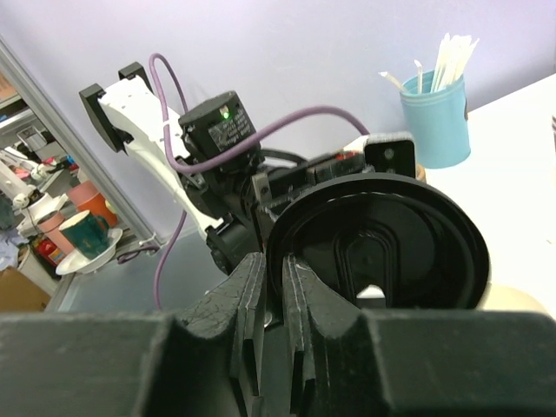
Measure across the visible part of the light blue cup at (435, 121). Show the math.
Physical size ≈ 18.2 cm
Endpoints: (430, 71), (441, 168)
Size in pixels = sqrt((441 - 430)^2 + (168 - 71)^2) = 98 px
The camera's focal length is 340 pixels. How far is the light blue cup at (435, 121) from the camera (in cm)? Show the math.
Depth = focal length * physical size / size in pixels = 340 * 18.2 / 98 = 63.1 cm
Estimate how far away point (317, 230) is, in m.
0.147
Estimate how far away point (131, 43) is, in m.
0.624
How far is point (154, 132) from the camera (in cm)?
41.6
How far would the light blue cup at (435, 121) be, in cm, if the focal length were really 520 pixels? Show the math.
Depth = focal length * physical size / size in pixels = 520 * 18.2 / 98 = 96.6 cm
